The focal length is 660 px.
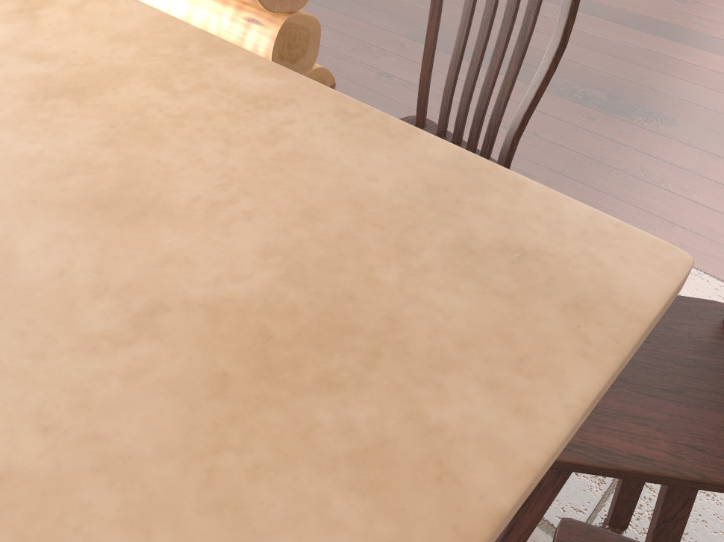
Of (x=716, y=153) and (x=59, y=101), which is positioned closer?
(x=59, y=101)

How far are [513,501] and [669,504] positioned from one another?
0.80 meters

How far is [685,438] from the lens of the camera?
41.0 inches

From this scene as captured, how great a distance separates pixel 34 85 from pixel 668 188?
2.58m

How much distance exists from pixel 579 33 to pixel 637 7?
558mm

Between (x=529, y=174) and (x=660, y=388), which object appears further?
(x=529, y=174)

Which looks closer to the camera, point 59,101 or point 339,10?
point 59,101

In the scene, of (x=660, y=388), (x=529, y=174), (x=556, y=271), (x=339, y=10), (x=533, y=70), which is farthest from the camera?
(x=339, y=10)

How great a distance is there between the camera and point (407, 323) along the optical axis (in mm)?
686

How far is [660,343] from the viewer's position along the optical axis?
3.86 feet

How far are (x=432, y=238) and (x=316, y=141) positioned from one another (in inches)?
9.8

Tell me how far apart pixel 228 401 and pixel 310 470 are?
11 cm

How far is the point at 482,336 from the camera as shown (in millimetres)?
674

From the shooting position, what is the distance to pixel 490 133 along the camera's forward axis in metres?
1.51

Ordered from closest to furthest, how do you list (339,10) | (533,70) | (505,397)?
1. (505,397)
2. (533,70)
3. (339,10)

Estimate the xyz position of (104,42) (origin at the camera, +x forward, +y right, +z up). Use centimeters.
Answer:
(114, -44, 39)

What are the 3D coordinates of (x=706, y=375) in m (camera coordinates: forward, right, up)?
(1.13, 0.58, -0.18)

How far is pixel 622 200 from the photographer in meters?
2.80

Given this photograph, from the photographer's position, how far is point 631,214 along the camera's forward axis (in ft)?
8.98

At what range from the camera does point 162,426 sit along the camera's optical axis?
60 centimetres

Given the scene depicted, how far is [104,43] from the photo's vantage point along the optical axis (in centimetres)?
113

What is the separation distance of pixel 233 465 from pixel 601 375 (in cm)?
36

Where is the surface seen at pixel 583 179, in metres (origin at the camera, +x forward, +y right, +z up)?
(2.90, 0.97, 0.40)
